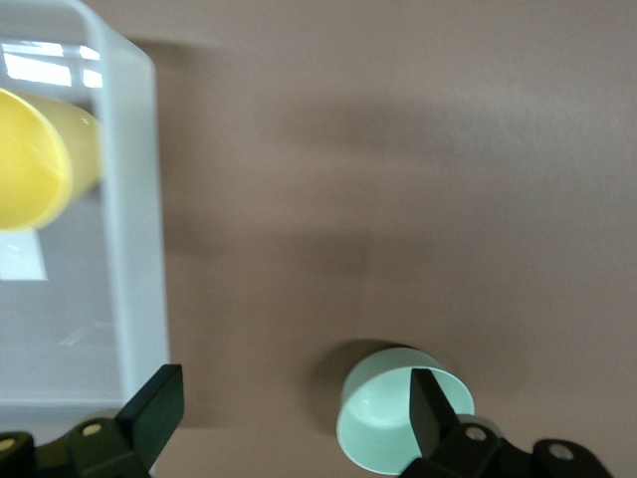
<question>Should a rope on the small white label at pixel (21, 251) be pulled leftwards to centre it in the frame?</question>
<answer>No</answer>
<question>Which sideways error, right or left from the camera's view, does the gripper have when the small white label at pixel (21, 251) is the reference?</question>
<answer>Right</answer>
